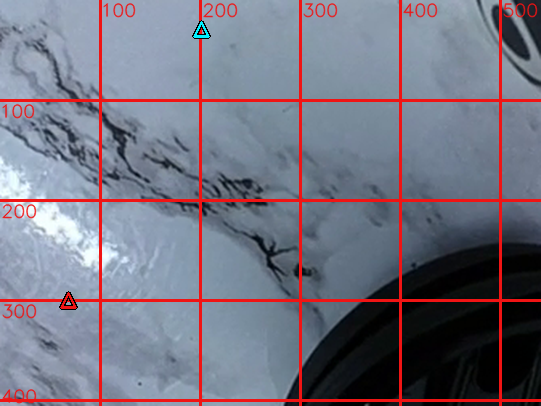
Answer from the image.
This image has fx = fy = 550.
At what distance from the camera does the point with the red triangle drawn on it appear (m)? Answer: It's about 0.117 m away.
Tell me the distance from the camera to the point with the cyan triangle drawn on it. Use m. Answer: 0.101 m.
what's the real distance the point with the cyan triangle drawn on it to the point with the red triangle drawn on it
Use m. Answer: ~0.065 m
